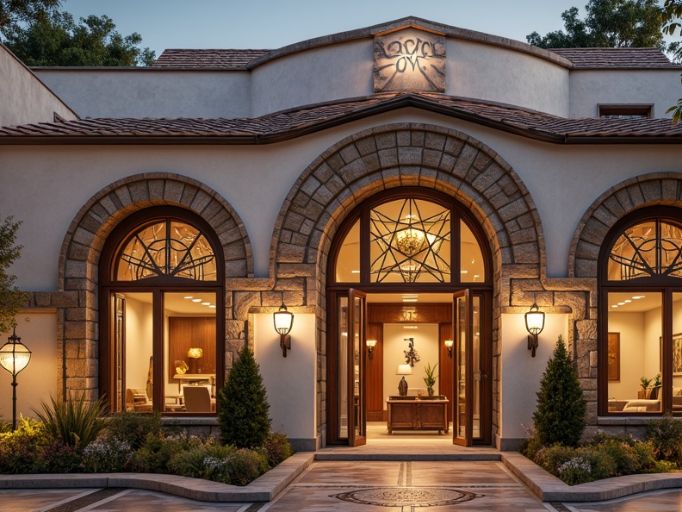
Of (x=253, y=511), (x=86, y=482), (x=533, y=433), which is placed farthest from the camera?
(x=533, y=433)

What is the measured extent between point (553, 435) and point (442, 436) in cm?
577

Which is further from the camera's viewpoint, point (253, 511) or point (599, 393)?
point (599, 393)

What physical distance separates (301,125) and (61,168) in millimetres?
3978

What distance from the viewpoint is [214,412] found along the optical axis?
14729 mm

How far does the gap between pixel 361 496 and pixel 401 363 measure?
12847 mm

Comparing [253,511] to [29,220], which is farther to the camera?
[29,220]

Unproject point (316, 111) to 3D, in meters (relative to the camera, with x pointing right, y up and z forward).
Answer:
(-0.44, 2.65, 16.60)

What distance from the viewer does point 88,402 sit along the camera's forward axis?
47.1 ft

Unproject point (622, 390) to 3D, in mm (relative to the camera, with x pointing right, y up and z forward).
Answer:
(4791, -2295, 14890)

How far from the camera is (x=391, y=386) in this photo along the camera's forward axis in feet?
75.2

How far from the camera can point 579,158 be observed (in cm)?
1434

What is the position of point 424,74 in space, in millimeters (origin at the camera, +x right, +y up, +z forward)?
(1561, 3355, 16581)

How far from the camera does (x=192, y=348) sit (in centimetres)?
1512

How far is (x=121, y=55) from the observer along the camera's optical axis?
114ft

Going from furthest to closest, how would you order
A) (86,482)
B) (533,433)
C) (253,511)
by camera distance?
(533,433)
(86,482)
(253,511)

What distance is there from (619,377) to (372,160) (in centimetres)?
575

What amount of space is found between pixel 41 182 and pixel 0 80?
96.0 inches

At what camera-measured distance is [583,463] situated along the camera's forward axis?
10.7 meters

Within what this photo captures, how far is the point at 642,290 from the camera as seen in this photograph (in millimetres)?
14379

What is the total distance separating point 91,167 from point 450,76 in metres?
6.68

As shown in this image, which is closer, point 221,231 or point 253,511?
point 253,511

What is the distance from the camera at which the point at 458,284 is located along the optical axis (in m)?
14.9
